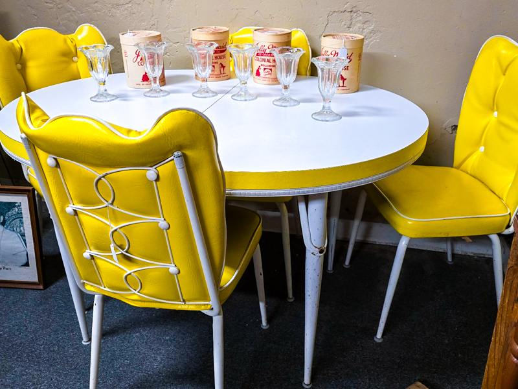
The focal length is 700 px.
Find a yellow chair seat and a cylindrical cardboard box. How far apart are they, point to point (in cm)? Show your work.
Yellow chair seat: at (438, 203), depth ≈ 198.7 cm
Cylindrical cardboard box: at (352, 56), depth ≈ 208.5 cm
Offset across the image ≈ 49.3 cm
Depth offset = 208.5 − 198.7 = 9.8 cm
Straight-line distance = √(offset across the image² + depth offset²) = √(49.3² + 9.8²) = 50.3 cm
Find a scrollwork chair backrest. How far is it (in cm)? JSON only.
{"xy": [135, 203], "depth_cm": 147.5}
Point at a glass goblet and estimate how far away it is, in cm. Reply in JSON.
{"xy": [327, 84], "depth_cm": 184.9}
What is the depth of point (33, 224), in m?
2.32
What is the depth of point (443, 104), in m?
2.34
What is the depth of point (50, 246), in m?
2.60
